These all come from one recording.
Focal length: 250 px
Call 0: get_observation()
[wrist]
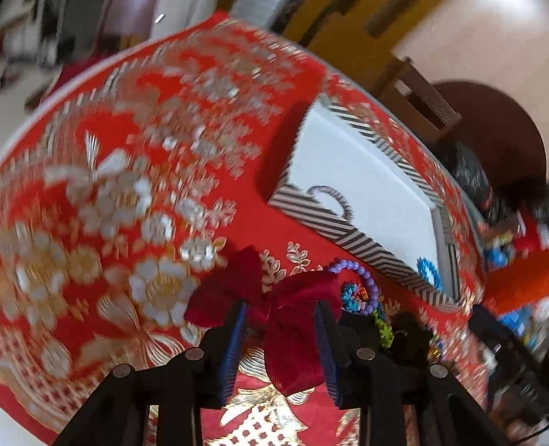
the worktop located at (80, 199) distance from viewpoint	15cm.
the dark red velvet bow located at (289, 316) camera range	15cm.
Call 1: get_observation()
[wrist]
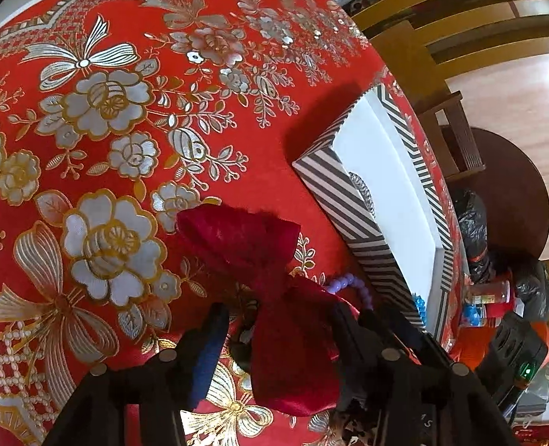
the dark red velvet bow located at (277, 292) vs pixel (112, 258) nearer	Pixel (112, 258).
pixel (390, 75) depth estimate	43cm.
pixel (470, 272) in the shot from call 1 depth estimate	90cm.
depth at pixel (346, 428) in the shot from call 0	16cm.
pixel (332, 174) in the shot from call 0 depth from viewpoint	31cm.
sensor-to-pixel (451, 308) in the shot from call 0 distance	29cm.
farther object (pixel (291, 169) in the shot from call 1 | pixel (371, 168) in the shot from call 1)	Pixel (371, 168) in the shot from call 1.
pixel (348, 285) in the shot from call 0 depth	23cm.
